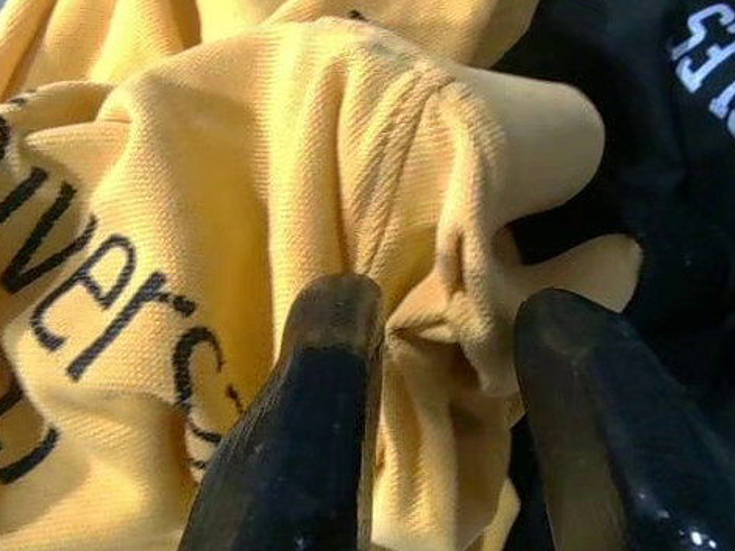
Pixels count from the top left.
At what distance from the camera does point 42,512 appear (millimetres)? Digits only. 117
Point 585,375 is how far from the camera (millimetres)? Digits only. 67
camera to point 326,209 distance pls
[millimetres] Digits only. 110
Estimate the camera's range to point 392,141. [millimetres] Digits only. 105
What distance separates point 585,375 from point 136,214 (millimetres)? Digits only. 83
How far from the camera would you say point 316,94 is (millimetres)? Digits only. 110
